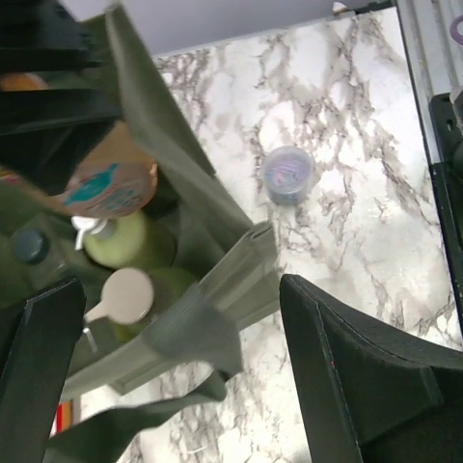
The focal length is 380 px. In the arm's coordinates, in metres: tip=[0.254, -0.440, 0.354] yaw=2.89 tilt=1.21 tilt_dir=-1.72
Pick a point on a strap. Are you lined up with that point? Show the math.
Strap: pixel (192, 332)
Going straight down, the gripper lands at: (208, 299)
Gap right in the picture ≈ -0.011 m
Gap up in the picture ≈ -0.015 m
Picture right, in the arm's axes = (cos(yaw), sin(yaw)) = (cos(2.89), sin(2.89)) = (-0.969, 0.249)
Picture up, in the arm's axes = (-sin(yaw), cos(yaw)) = (-0.249, -0.969)
Move = gap right × picture right + gap up × picture up = -0.011 × (-0.969, 0.249) + (-0.015) × (-0.249, -0.969) = (0.014, 0.012) m
Goal = tip + move = (0.254, -0.440) + (0.014, 0.012) = (0.268, -0.428) m
Distance to move = √(0.014² + 0.012²) = 0.018 m
Lined up (within 0.02 m)? 0.018 < 0.02, so yes
